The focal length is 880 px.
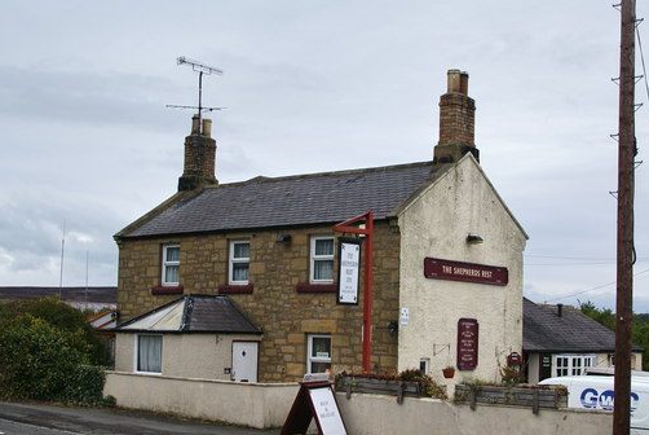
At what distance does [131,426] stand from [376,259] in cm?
757

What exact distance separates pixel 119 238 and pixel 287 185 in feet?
20.8

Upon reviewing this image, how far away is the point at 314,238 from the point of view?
968 inches

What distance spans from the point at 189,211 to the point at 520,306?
37.6 ft

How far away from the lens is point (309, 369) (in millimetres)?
24442

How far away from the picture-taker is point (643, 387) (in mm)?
14707

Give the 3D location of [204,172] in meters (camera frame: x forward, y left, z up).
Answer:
(33.14, 4.51, 1.68)

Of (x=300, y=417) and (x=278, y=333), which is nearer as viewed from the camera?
(x=300, y=417)

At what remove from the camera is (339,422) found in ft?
57.6

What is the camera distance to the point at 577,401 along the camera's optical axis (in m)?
16.3

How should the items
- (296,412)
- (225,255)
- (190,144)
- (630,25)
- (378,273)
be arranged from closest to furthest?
(630,25) < (296,412) < (378,273) < (225,255) < (190,144)

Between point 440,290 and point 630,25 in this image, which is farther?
point 440,290

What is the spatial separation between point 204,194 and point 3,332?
9060mm

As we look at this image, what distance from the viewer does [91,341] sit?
1131 inches

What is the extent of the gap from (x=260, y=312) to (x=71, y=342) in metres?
5.50

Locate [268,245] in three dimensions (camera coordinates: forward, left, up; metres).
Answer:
(25.60, 1.64, -0.82)

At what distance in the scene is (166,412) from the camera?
21771 mm

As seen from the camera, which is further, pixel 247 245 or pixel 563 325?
pixel 563 325

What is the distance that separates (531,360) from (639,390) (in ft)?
50.0

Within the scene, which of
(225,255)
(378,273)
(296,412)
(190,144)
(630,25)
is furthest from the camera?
(190,144)

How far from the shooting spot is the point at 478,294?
996 inches

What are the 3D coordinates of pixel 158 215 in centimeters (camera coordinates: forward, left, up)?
(3107, 589, 6)

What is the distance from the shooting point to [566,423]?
48.6 feet
